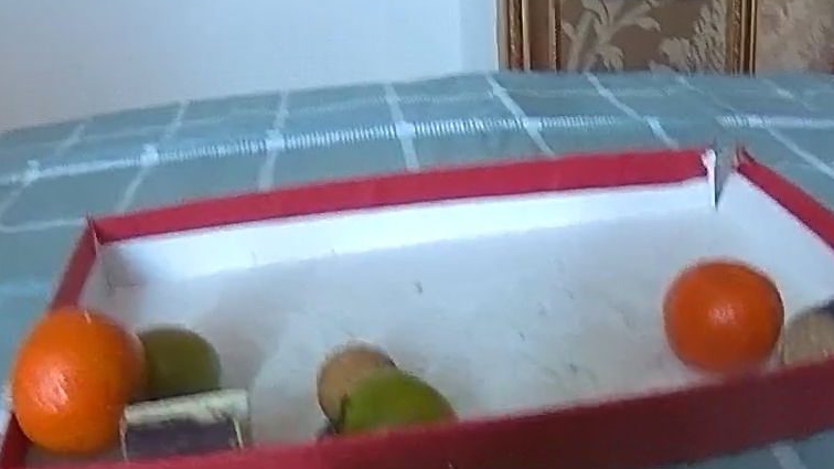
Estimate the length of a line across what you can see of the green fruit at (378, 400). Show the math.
True span ≈ 2.7 cm
Opposite edges: (342, 405), (438, 392)
Span in pixels = √((438 − 342)² + (405 − 392)²) = 97 px
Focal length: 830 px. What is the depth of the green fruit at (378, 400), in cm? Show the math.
Distance from the camera = focal length × true span / span in pixels = 830 × 2.7 / 97 = 23.1 cm
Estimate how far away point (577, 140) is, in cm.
53.4
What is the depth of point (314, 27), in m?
0.898
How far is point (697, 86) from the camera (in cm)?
67.8
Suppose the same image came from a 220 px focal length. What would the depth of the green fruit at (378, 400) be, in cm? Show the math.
Distance from the camera = focal length × true span / span in pixels = 220 × 2.7 / 97 = 6.1 cm
